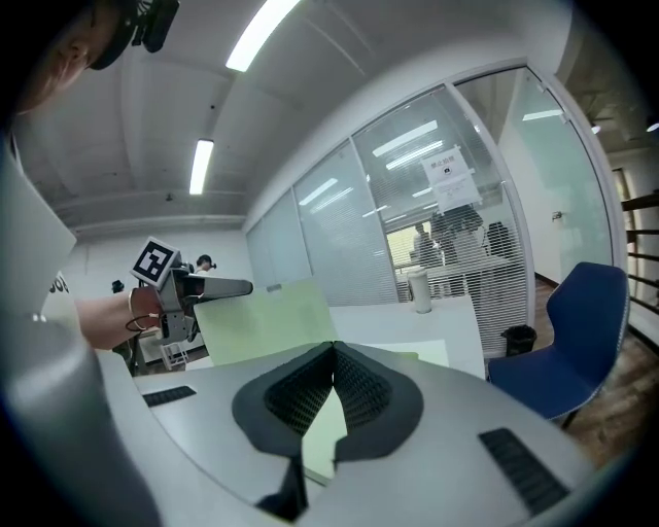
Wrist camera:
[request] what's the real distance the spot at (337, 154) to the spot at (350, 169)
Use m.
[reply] 0.3 m.
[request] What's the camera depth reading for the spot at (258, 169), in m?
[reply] 2.6 m.
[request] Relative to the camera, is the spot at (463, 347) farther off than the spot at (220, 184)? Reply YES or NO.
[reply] NO.
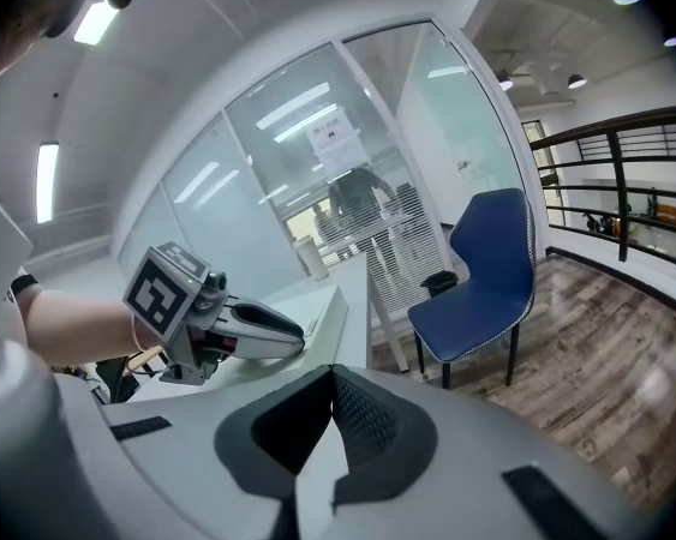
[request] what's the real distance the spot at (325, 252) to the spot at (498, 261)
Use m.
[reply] 1.1 m.
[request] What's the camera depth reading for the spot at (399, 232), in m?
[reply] 1.3 m.
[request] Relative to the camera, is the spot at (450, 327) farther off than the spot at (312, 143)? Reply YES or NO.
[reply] NO.
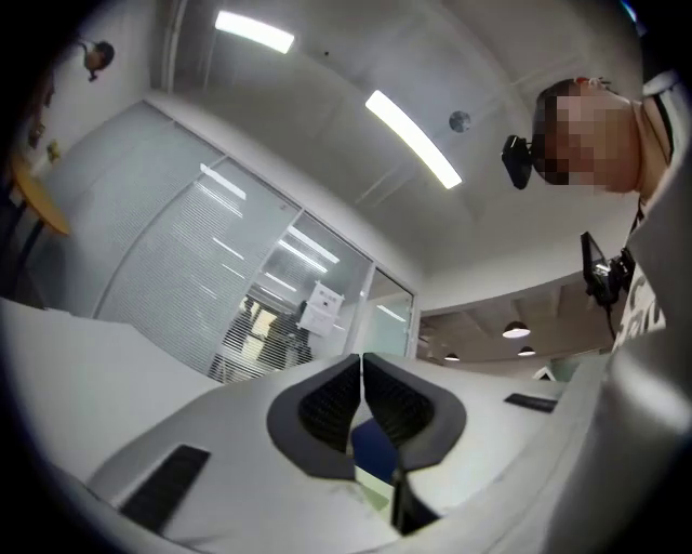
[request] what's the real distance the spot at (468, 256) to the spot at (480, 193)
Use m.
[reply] 1.0 m.
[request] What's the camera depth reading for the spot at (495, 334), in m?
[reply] 4.8 m.
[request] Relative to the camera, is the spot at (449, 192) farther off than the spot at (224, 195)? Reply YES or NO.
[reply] YES.
